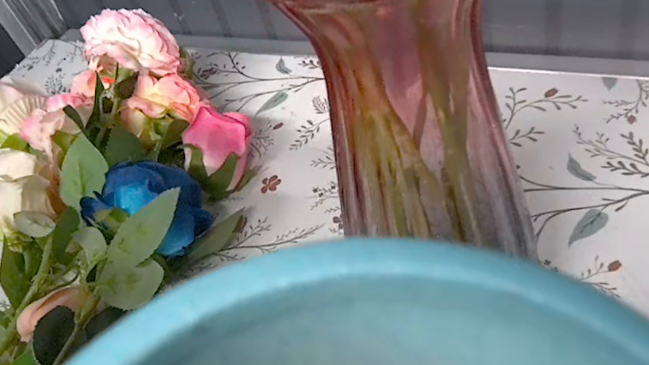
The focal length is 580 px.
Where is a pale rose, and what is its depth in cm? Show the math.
Location: (130, 41)
Opposite edges: (81, 34), (176, 44)
Size in pixels = √((176 − 81)² + (44 − 34)²) = 96 px
Actual size ≈ 6.8 cm
Depth = focal length × actual size ÷ size in pixels = 580 × 6.8 ÷ 96 = 41.1 cm
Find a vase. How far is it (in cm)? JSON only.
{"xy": [387, 15], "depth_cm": 17.1}
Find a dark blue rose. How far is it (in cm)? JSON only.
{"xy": [135, 180], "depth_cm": 35.3}
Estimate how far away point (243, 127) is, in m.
0.423
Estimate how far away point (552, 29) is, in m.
0.455
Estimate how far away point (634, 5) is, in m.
0.417
